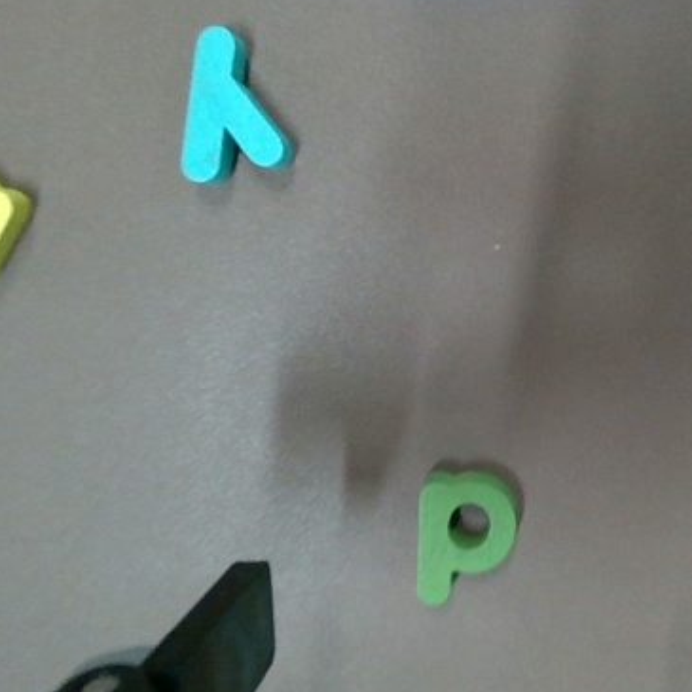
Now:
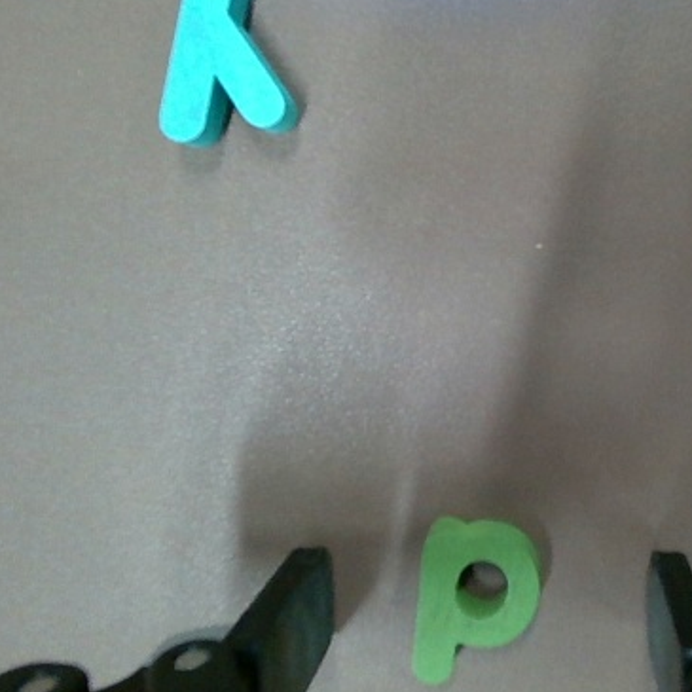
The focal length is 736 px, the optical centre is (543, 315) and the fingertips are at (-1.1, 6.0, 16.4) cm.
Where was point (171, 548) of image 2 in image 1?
[212, 513]
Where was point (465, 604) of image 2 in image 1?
[456, 539]
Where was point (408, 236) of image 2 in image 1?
[391, 245]
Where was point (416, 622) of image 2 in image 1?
[417, 557]
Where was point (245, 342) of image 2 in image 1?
[262, 340]
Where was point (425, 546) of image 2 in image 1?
[421, 494]
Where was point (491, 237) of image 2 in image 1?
[465, 242]
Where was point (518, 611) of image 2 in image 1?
[500, 541]
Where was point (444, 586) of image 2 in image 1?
[438, 526]
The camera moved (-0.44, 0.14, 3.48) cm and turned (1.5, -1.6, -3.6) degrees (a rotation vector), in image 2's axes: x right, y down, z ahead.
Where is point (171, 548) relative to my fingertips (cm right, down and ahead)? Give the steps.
In image 1: (212, 513)
Lens distortion: small
Without the rotation = (212, 513) rotated by (-1.5, 1.6, 3.6) degrees = (222, 511)
Parallax in x = 222 − 171 = 51 px
Pixels from centre = 222 − 543 = -321 px
Depth = (focal length × move right − pixels from centre × move ahead) ÷ parallax = (736 × (-0.44) − (-321) × 3.48) ÷ 51 = (-323.84 − (-1117.08)) ÷ 51 = 793.24 ÷ 51 = 15.6 cm
Right of the camera = (x − centre x) × depth ÷ focal length = (171 − 543) × 15.6 ÷ 736 = -7.9 cm
Down from the camera = (y − centre y) × depth ÷ focal length = (548 − 315) × 15.6 ÷ 736 = 4.9 cm
Offset = (right, down, depth) − fingertips = (-7.9, 4.9, 15.6) − (-1.1, 6.0, 16.4) = (-6.8, -1.1, -0.8) cm
Is that point where the fingertips would close? no
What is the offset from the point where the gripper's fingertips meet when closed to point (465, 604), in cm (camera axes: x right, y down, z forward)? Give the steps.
In image 1: (456, 539)
Lens distortion: small
Without the rotation = (456, 539) rotated by (-1.5, 1.6, 3.6) degrees = (462, 554)
Parallax in y = 554 − 604 = -50 px
Pixels from centre = 554 − 315 = 239 px
Depth = (focal length × move down − pixels from centre × move ahead) ÷ parallax = (736 × 0.14 − 239 × 3.48) ÷ (-50) = (103.04 − 831.72) ÷ (-50) = -728.68 ÷ (-50) = 14.6 cm
Right of the camera = (x − centre x) × depth ÷ focal length = (465 − 543) × 14.6 ÷ 736 = -1.5 cm
Down from the camera = (y − centre y) × depth ÷ focal length = (604 − 315) × 14.6 ÷ 736 = 5.7 cm
Offset = (right, down, depth) − fingertips = (-1.5, 5.7, 14.6) − (-1.1, 6.0, 16.4) = (-0.4, -0.3, -1.8) cm
Is that point where the fingertips would close? yes
